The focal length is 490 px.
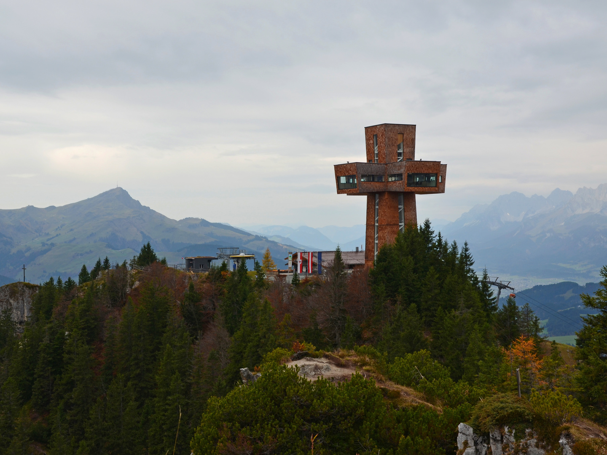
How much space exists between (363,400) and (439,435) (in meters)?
4.13

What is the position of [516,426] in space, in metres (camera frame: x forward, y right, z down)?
(21.61, 9.34, 8.78)

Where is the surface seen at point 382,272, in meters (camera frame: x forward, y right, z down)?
(74.31, 12.06, 6.96)

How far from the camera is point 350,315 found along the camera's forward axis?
72507 mm

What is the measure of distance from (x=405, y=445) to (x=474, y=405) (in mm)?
6101

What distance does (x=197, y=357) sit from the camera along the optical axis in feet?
231

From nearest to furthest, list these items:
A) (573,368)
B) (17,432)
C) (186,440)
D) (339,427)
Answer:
(339,427) < (573,368) < (186,440) < (17,432)

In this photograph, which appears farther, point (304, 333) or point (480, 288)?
point (480, 288)

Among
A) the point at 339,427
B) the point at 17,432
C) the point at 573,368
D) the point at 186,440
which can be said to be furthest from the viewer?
the point at 17,432

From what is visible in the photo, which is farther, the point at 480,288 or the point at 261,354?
the point at 480,288

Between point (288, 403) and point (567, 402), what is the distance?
12.8m

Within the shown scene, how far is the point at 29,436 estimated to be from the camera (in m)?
77.4

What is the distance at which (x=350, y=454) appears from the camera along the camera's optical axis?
2480 centimetres

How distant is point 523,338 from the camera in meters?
62.9

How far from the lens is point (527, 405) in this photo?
2200 cm

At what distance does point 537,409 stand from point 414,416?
267 inches

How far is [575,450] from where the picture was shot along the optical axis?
19528 millimetres

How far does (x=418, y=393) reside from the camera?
103ft

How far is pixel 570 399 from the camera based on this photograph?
24.5 meters

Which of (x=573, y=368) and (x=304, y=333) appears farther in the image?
(x=304, y=333)

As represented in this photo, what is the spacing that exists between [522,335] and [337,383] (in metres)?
43.9

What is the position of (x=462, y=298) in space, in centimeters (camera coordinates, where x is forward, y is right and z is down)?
(6257, 2025, 911)

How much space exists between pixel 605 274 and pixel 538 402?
20926 mm
